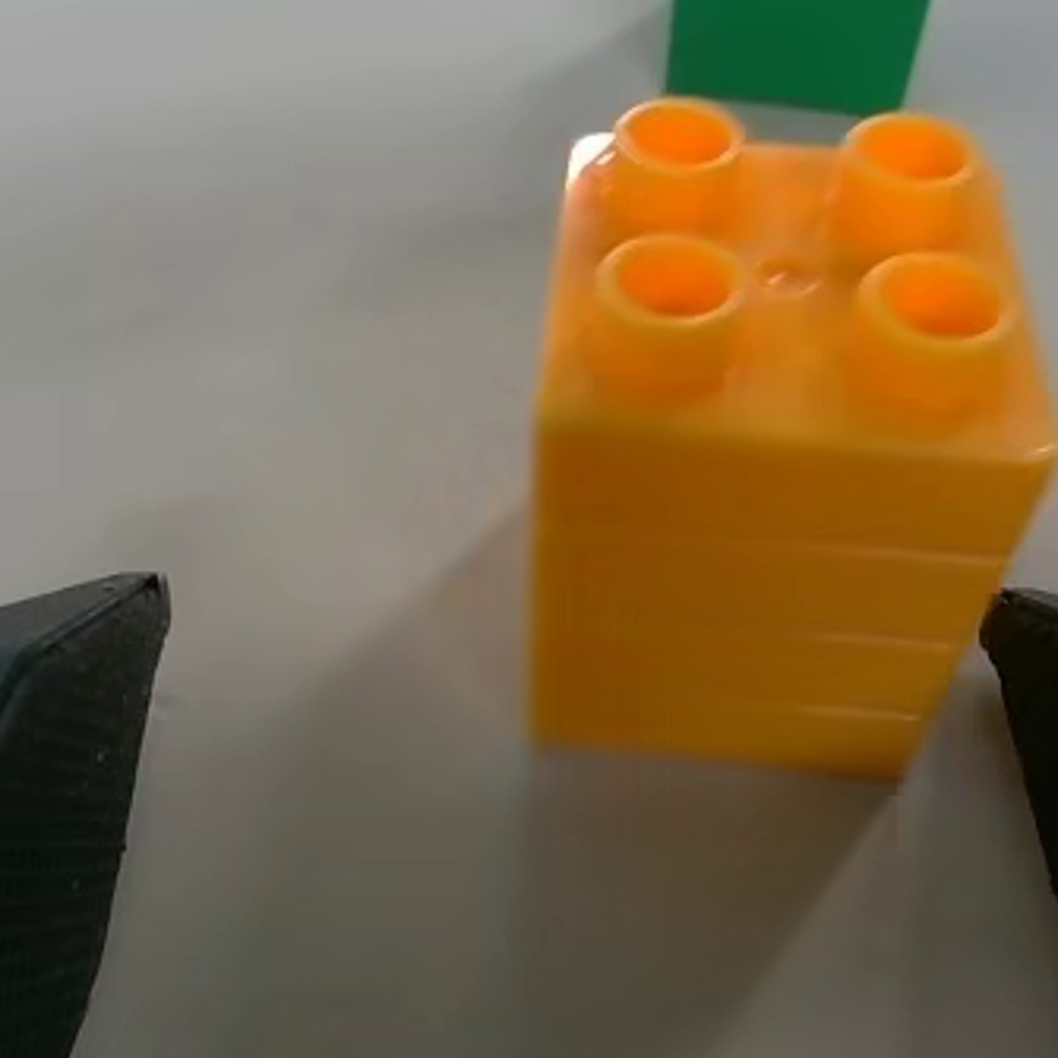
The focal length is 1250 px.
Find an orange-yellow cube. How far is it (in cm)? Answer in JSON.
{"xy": [797, 440], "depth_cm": 7.7}
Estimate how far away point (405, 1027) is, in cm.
9.1
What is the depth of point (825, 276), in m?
0.08
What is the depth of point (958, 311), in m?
0.08
